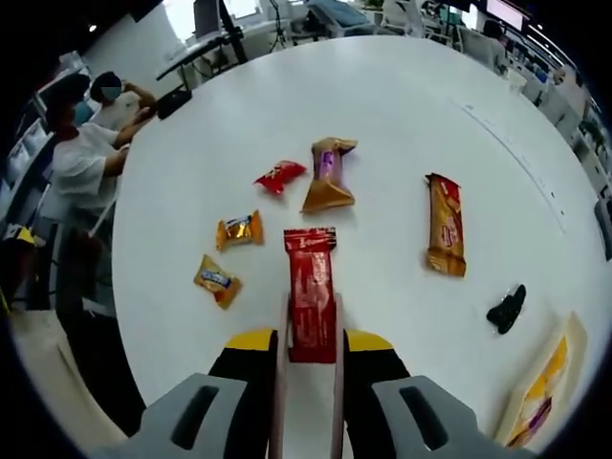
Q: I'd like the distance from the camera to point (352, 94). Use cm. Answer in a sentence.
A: Point (352, 94) has a depth from the camera of 22.8 cm.
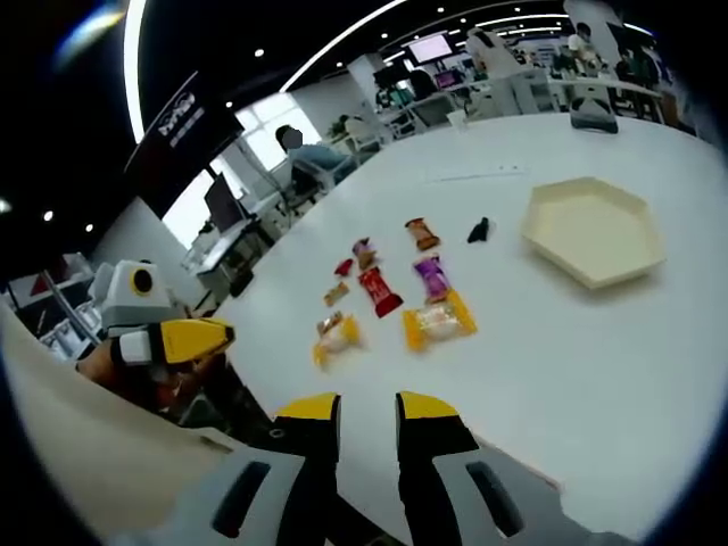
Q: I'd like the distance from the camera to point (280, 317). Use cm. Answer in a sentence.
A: Point (280, 317) has a depth from the camera of 43.1 cm.
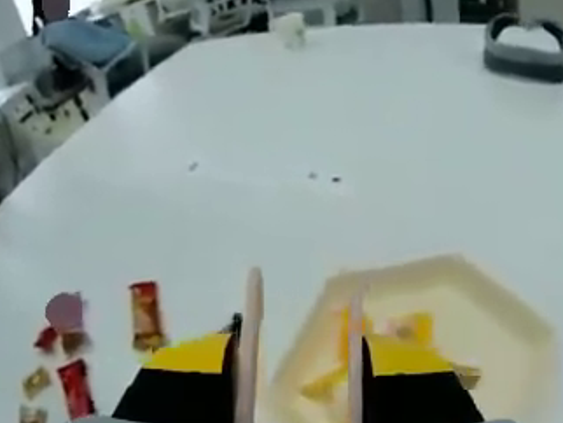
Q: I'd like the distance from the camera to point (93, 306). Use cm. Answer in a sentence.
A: Point (93, 306) has a depth from the camera of 39.7 cm.
